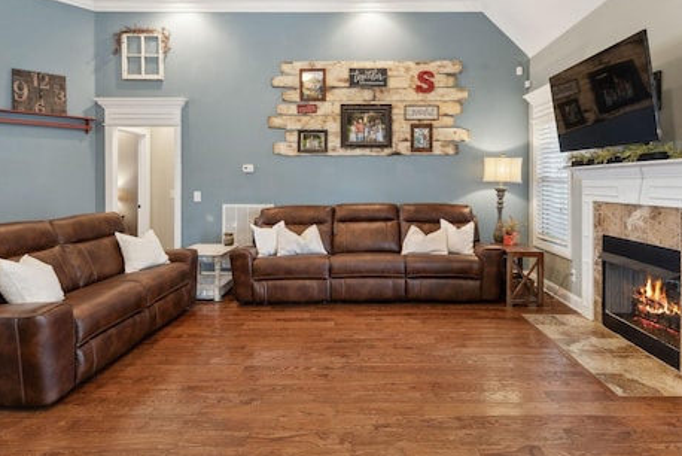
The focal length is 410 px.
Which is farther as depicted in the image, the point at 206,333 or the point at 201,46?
the point at 201,46

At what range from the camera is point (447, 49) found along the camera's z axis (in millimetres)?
4858

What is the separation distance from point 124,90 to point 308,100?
2284 mm

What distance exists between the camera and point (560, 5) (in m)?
3.66

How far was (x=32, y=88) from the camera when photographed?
464cm

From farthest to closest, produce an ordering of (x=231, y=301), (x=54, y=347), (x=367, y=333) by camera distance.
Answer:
(x=231, y=301) → (x=367, y=333) → (x=54, y=347)

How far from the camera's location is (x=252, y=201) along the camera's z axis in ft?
17.1

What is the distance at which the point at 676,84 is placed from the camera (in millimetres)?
2465

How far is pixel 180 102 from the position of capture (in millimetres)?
5055

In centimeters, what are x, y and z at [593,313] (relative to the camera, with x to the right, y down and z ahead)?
(226, 75, 358)

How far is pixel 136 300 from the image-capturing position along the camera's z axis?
3.23 metres

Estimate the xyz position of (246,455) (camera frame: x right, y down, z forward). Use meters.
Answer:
(-0.42, 1.03, 2.01)

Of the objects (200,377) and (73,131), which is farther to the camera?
(73,131)

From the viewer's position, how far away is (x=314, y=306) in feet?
14.1

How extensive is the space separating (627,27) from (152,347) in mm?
4415

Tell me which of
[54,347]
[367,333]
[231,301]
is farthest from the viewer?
[231,301]

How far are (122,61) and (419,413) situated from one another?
204 inches

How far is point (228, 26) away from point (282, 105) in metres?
1.17

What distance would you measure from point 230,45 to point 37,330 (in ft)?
12.7

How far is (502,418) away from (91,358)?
2.46 meters

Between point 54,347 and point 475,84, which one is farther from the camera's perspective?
point 475,84

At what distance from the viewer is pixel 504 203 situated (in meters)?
4.87

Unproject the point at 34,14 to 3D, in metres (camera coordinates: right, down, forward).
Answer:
(-3.37, -2.39, 4.61)
